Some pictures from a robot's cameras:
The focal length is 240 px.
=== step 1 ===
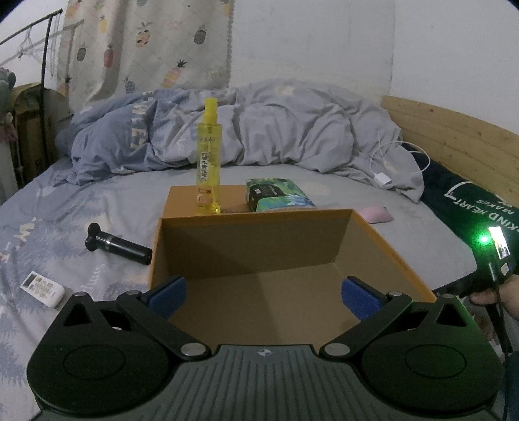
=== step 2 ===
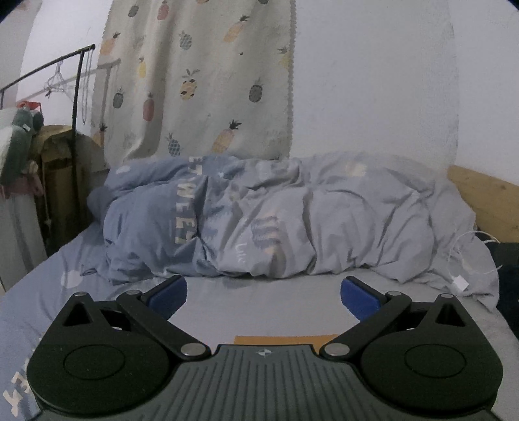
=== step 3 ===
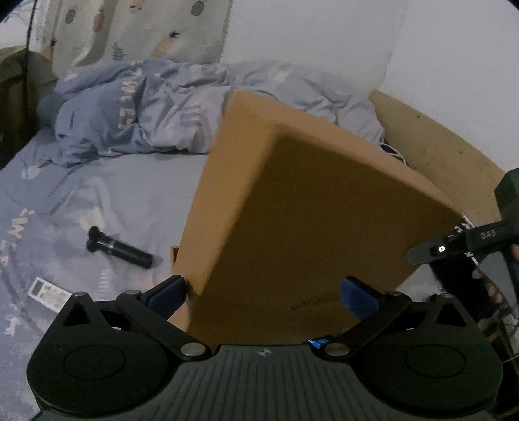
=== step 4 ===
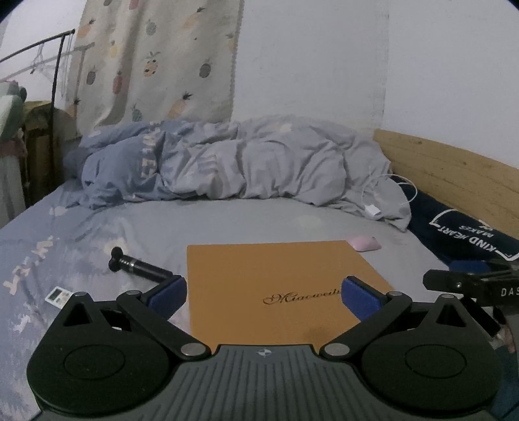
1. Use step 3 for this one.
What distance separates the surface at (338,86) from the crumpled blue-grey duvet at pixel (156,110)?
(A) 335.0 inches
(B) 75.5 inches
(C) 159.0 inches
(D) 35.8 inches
D
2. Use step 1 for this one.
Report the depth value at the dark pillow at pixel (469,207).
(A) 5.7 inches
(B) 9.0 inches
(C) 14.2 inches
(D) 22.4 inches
D
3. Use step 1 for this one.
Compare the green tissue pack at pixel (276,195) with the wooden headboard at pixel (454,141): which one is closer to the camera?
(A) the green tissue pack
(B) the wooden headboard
A
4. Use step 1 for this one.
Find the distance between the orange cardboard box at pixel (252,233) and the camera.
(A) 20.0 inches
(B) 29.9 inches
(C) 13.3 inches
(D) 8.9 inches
C
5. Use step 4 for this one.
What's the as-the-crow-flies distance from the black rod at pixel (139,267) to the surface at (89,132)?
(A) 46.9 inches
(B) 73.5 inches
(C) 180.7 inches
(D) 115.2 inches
A
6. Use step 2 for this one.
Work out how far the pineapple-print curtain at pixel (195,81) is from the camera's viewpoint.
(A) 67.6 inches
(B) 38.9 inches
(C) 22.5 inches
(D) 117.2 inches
B
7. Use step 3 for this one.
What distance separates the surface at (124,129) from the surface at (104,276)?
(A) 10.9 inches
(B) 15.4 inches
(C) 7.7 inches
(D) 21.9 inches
D
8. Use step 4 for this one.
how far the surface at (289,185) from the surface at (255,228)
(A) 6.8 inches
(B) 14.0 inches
B
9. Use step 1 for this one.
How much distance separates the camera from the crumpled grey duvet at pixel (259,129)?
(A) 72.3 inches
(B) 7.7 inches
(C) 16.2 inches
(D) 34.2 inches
D
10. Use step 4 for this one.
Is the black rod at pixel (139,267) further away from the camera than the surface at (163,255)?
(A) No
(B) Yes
A
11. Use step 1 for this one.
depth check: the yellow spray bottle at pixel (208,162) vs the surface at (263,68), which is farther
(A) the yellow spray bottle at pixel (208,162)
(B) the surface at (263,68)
B
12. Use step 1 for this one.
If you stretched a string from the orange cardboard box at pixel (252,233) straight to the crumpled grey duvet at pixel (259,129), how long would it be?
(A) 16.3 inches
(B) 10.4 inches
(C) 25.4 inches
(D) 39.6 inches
C
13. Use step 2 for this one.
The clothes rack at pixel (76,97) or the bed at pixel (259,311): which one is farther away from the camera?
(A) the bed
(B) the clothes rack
B
